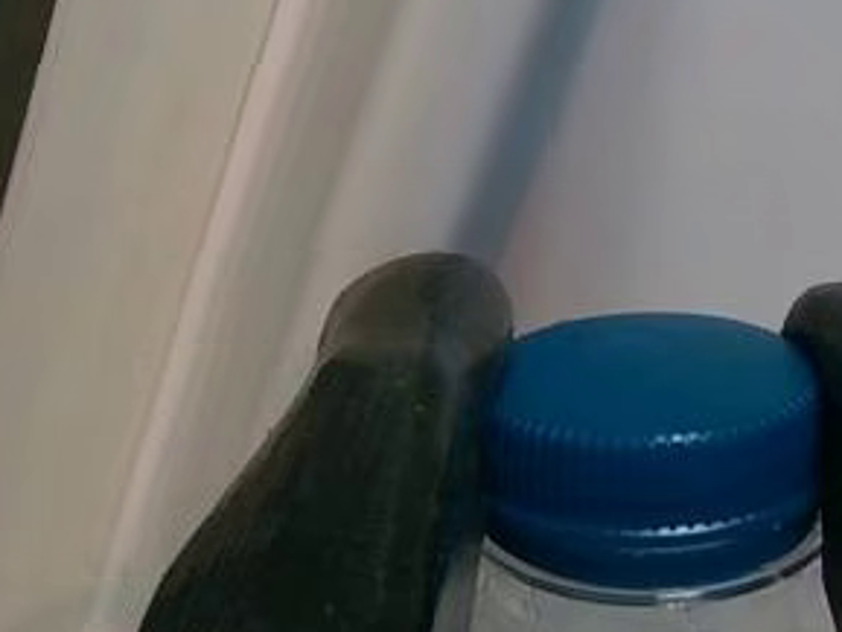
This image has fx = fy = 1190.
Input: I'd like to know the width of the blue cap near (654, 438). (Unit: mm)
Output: 24 mm wide.
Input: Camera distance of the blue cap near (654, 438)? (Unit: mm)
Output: The blue cap near (654, 438) sits about 82 mm away.
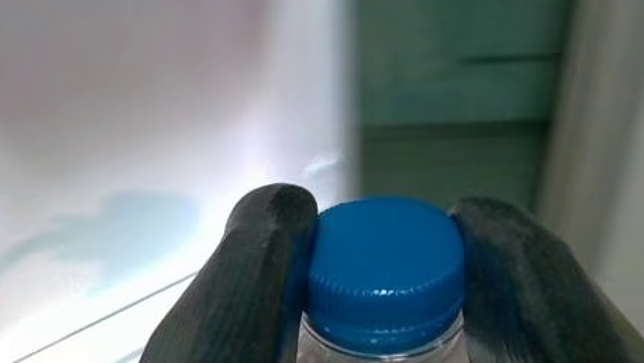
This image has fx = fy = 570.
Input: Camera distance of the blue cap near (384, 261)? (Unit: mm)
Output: The blue cap near (384, 261) sits about 86 mm away.
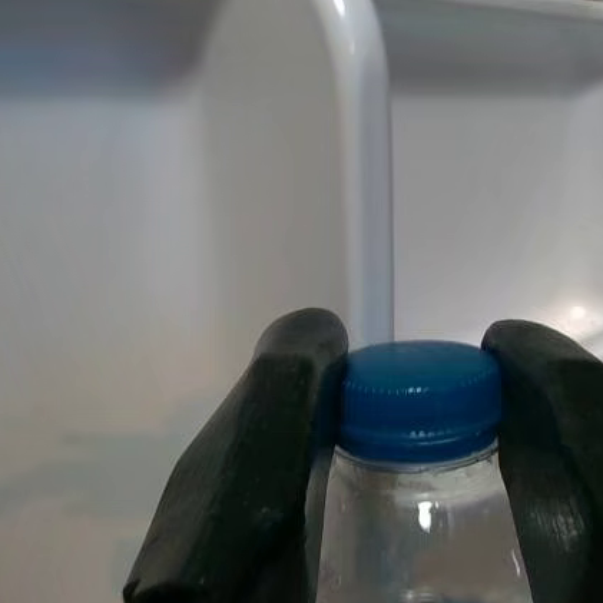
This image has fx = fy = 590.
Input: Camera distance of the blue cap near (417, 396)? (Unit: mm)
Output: The blue cap near (417, 396) sits about 85 mm away.
